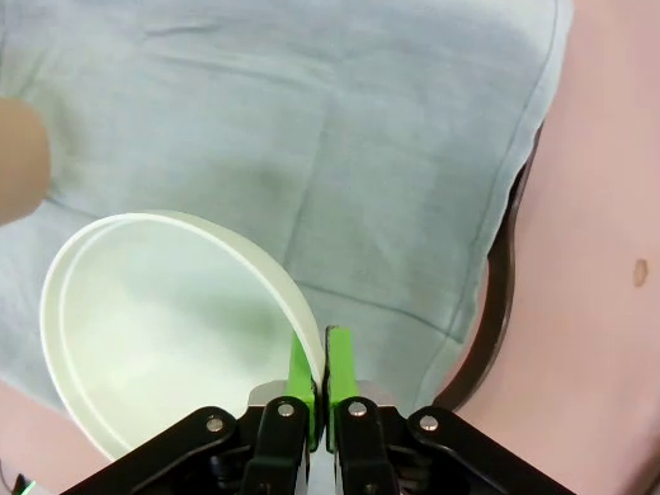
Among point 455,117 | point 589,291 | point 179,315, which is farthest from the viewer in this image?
point 589,291

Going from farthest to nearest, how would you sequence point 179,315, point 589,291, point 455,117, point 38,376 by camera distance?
point 38,376
point 589,291
point 455,117
point 179,315

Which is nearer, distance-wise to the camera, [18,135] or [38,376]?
[18,135]

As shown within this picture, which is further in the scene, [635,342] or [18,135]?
[635,342]

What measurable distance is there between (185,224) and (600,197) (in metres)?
0.198

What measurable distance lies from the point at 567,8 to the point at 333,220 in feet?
0.499

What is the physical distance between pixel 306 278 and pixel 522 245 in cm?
11.2

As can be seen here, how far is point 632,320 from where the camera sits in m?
0.220

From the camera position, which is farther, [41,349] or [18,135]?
[41,349]

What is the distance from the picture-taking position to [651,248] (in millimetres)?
209

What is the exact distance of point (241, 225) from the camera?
0.765 feet

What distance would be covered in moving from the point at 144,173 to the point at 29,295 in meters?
0.134

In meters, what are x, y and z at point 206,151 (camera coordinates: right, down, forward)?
(-0.063, -0.049, 0.227)

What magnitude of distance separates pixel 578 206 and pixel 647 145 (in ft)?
0.174

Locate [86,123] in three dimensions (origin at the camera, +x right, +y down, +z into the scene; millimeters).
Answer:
(-140, -71, 235)

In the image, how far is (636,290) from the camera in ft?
0.707

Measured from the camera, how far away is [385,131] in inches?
8.17

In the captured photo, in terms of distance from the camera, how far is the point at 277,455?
92 mm

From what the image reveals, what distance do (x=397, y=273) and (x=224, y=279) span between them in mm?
93

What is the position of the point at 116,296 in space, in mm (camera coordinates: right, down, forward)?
(-84, 20, 167)

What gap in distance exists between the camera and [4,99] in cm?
18.2

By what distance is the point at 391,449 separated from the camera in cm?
10.3

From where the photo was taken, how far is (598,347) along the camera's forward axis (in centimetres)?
22.7
